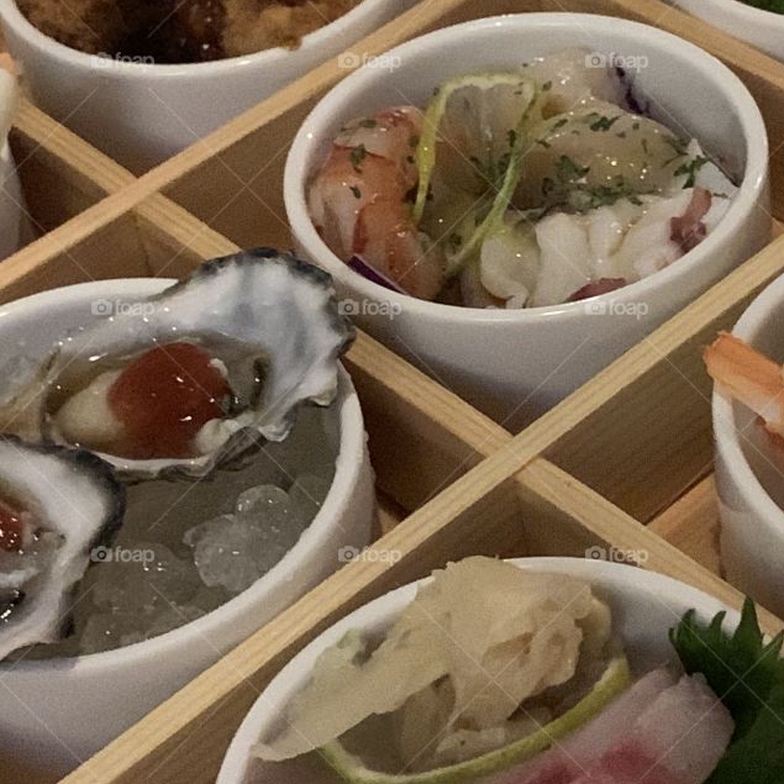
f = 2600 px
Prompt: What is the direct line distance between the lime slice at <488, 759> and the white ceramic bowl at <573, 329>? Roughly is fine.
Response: 9 cm

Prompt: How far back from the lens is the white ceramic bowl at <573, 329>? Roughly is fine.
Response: 42 cm

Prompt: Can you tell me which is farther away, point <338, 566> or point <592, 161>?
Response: point <592, 161>

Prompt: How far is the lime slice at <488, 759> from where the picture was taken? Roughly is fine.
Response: 36 cm

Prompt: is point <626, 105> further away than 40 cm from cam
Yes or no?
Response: yes

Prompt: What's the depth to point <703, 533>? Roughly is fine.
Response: 44 cm

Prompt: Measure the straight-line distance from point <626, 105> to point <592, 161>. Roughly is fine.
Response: 2 cm

